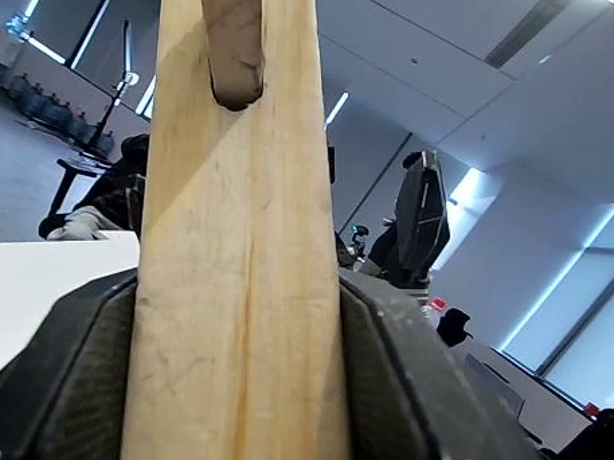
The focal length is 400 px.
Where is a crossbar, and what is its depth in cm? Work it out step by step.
Pixel: (226, 11)
Endpoints: (203, 13), (260, 12)
Span in pixels = sqrt((260 - 203)**2 + (13 - 12)**2) = 57 px
Actual span ~ 1.1 cm
Distance = focal length * actual span / span in pixels = 400 * 1.1 / 57 = 7.7 cm
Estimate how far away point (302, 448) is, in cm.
6.7
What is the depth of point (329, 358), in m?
0.072
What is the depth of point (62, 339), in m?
0.062
